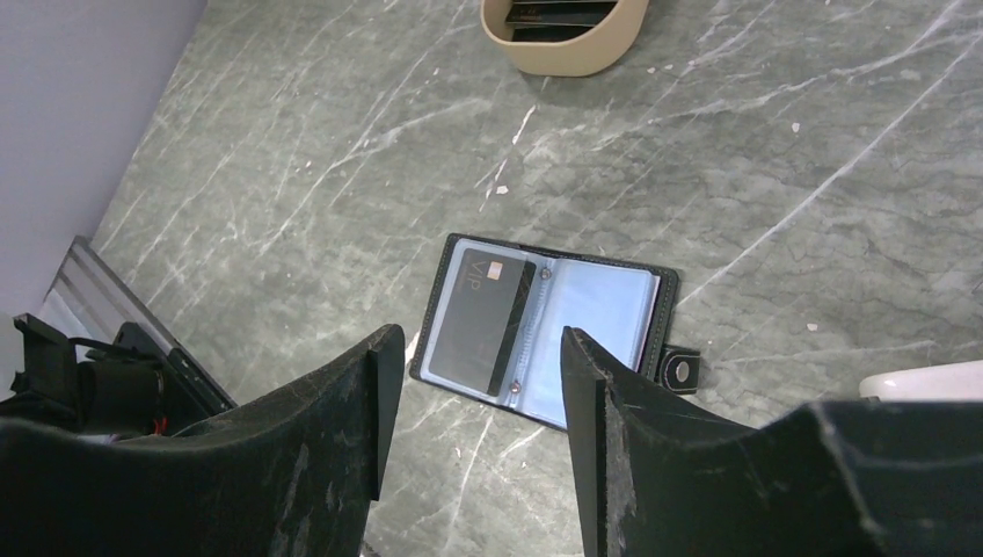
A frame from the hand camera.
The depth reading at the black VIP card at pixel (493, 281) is 324 mm.
